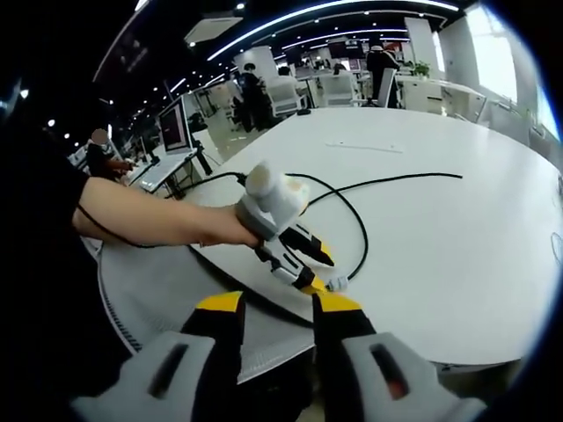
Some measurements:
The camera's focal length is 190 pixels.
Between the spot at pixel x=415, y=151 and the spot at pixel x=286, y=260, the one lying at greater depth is the spot at pixel x=415, y=151.
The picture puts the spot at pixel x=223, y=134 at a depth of 409.3 cm.
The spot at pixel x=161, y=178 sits 59.6 cm from the camera.
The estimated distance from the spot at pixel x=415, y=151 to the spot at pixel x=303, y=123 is 65.9 cm.
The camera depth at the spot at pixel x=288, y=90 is 233.2 cm.
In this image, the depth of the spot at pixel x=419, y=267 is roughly 25.1 cm.
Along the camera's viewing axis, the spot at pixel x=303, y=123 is 97.1 cm out.
